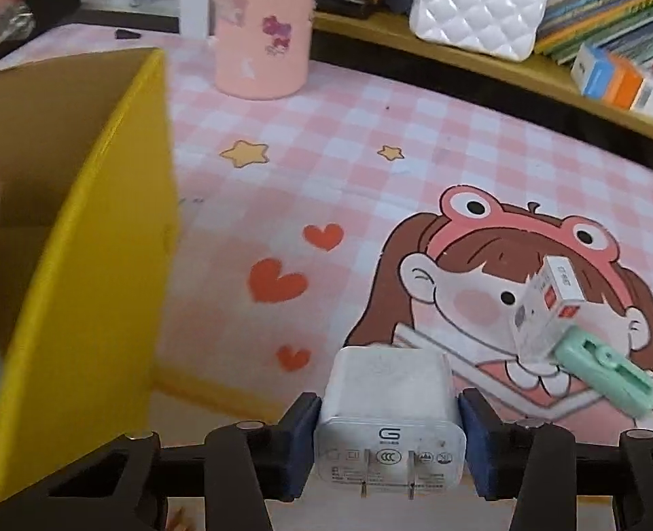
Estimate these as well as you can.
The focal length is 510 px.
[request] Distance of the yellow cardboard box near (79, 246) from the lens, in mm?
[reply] 144 millimeters
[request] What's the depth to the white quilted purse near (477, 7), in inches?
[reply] 16.7 inches
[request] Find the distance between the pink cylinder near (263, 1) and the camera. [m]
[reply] 0.360 meters
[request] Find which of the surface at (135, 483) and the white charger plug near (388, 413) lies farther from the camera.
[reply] the white charger plug near (388, 413)
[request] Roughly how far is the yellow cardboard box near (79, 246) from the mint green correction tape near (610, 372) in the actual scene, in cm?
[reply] 26.1 centimeters
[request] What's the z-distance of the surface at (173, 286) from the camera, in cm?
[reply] 27.9 centimeters
